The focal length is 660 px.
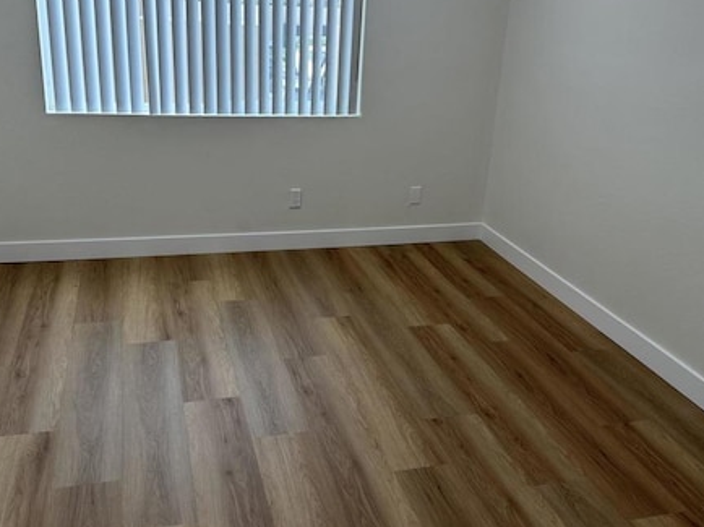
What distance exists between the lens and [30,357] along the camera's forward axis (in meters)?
2.83

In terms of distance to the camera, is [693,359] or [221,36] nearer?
[693,359]

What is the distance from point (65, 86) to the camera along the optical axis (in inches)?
140

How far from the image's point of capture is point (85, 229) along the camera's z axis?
152 inches

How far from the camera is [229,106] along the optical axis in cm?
383

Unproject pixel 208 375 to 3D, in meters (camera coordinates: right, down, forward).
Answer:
(-0.60, 0.47, 2.79)

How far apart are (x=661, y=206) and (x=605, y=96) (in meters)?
0.67

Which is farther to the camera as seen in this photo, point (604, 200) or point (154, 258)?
point (154, 258)

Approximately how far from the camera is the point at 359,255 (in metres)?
4.20

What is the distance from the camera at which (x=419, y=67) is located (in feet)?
13.3

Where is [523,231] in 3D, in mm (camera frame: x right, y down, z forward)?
(1046, -201, 4069)

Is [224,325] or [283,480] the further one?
[224,325]

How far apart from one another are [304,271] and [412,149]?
1077 mm

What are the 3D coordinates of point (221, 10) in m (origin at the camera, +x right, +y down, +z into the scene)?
(-0.72, -1.40, 3.61)

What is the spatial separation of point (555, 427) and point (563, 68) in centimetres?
199

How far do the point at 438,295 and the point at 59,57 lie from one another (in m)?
2.43

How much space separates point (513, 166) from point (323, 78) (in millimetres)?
1292

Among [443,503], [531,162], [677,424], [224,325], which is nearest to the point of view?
[443,503]

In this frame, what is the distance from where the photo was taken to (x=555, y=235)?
3.73 metres

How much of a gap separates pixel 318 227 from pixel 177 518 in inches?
97.4

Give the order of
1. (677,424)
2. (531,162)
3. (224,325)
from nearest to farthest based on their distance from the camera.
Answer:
(677,424) → (224,325) → (531,162)

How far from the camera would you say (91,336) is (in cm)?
304

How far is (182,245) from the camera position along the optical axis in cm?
403
